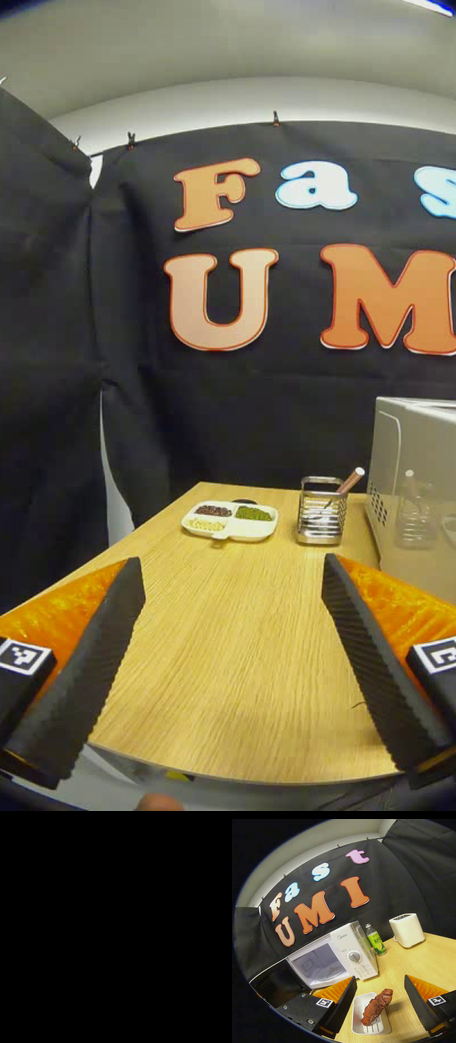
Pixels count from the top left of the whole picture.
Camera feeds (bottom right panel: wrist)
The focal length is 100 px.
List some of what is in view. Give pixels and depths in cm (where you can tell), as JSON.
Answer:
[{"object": "small white tray", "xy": [372, 1028]}, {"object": "white toaster", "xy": [406, 930], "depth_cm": 37.7}, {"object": "white microwave", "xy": [340, 952], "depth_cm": 35.3}, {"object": "wooden table", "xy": [443, 959], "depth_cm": 19.1}, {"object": "green-labelled bottle", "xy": [375, 939], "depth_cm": 50.8}]

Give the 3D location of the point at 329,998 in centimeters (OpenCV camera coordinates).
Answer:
(-2.5, 8.2, 8.7)

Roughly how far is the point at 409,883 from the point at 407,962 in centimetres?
78.2

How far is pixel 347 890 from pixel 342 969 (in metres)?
0.688

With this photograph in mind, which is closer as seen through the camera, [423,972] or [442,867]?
[423,972]

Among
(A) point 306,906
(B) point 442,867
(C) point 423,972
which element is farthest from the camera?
(A) point 306,906

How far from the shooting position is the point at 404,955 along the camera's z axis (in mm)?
371

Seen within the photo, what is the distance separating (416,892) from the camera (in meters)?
0.640

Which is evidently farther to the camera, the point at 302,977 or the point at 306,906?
the point at 306,906

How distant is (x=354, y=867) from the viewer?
756mm

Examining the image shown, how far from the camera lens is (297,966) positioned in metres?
0.490

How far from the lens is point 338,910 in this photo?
32.76 inches

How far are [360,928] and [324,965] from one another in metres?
0.423

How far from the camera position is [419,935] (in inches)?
14.18

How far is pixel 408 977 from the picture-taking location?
0.349 feet

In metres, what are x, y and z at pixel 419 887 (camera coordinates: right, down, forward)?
(0.617, -0.455, 0.616)

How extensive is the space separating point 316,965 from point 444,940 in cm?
78.4

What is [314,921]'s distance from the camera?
0.895 metres
